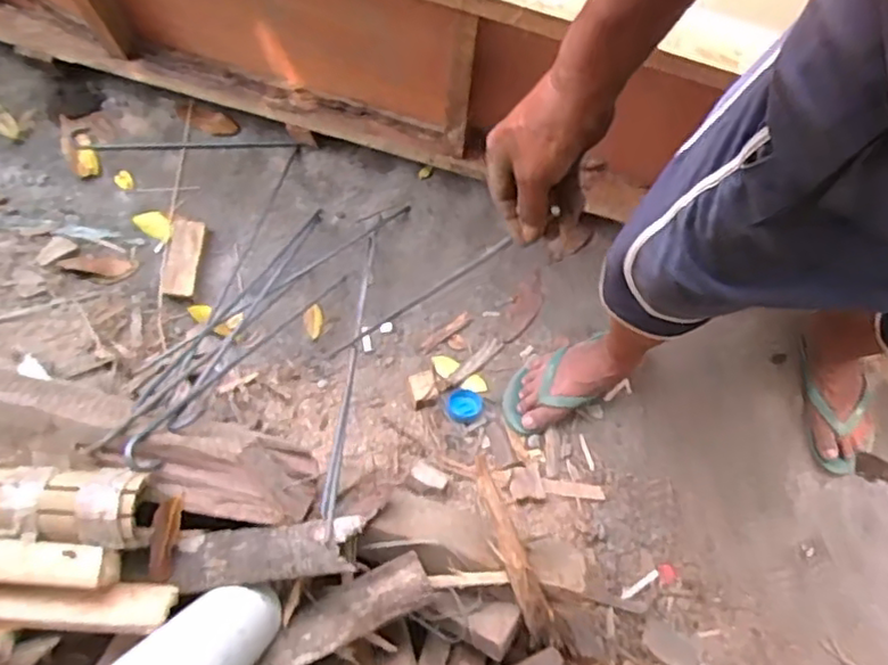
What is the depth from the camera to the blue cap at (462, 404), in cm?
117.1
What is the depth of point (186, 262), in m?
1.202
